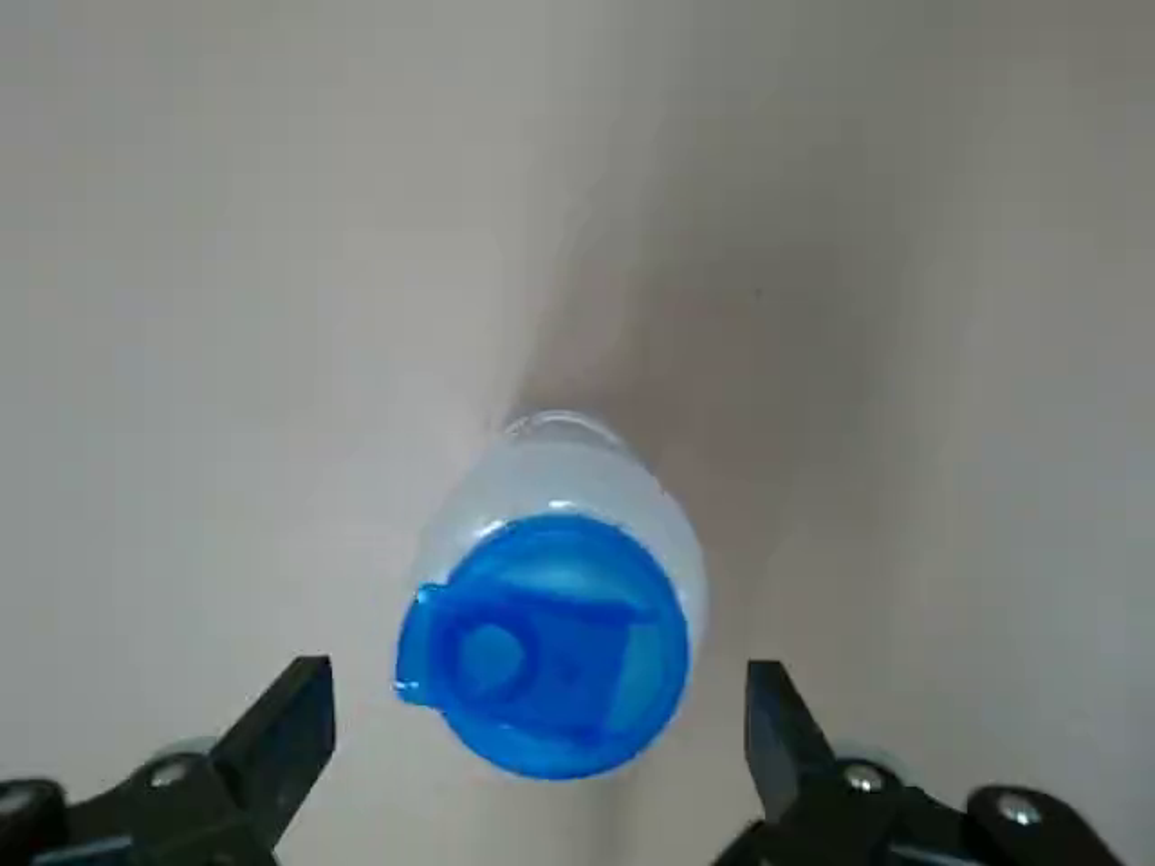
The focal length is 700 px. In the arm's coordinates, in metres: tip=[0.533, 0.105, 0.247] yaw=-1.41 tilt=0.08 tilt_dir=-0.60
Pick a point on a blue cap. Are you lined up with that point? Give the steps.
Blue cap: at (544, 646)
Spot straight below the gripper: (544, 652)
Error right in the picture ≈ 0.000 m
Error up in the picture ≈ 0.001 m
Picture right, in the arm's axes = (cos(yaw), sin(yaw)) = (cos(-1.41), sin(-1.41)) = (0.160, -0.987)
Picture up, in the arm's axes = (-sin(yaw), cos(yaw)) = (0.987, 0.160)
Move = error right * picture right + error up * picture up = 0.000 * (0.160, -0.987) + 0.001 * (0.987, 0.160) = (0.001, 0.000) m
Goal = tip + move = (0.533, 0.105) + (0.001, 0.000) = (0.534, 0.105) m
Length of the move = sqrt(0.001^2 + 0.000^2) = 0.001 m
Lined up (within 0.02 m)? 0.001 < 0.02, so yes
